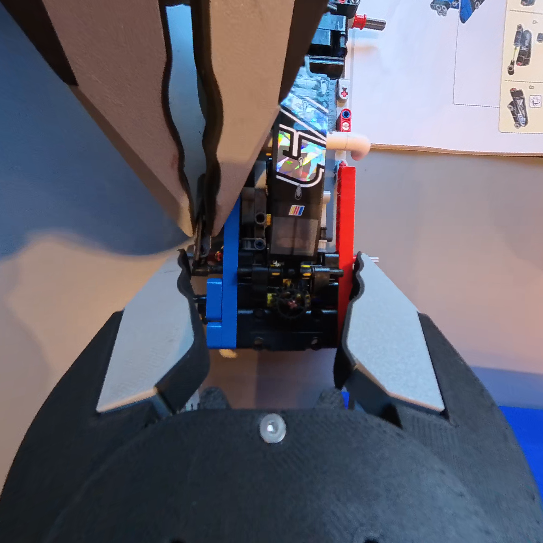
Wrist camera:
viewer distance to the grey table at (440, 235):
18.0 cm
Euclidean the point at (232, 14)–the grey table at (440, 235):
19.1 cm
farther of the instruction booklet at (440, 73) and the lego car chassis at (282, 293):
the instruction booklet
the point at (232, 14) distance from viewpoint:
6.2 cm
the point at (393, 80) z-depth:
17.0 cm
